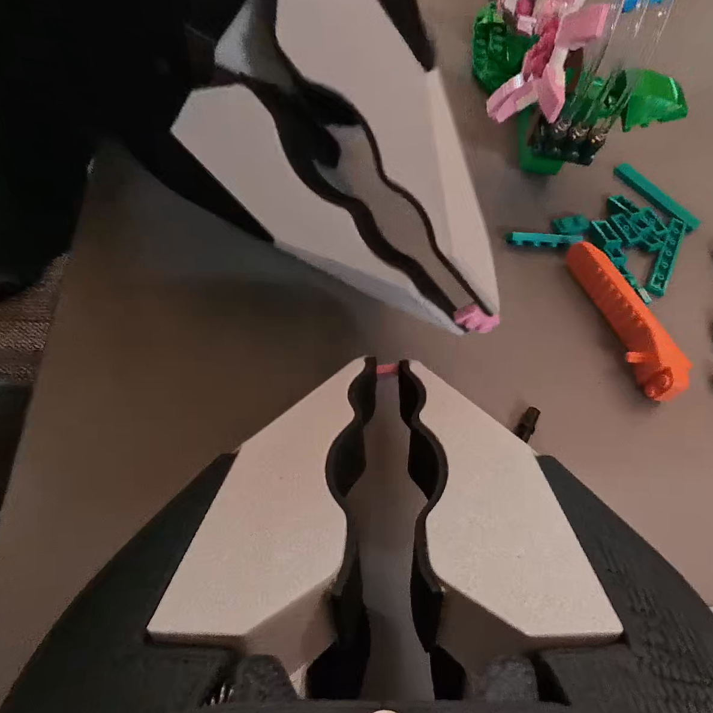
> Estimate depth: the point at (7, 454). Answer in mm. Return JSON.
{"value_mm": 274}
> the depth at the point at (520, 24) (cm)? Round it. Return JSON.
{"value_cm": 24}
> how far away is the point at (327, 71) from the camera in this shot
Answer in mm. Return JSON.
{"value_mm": 131}
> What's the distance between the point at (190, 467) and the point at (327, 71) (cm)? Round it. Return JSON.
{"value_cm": 12}
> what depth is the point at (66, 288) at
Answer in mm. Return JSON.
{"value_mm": 182}
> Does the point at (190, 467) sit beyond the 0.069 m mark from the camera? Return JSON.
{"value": true}
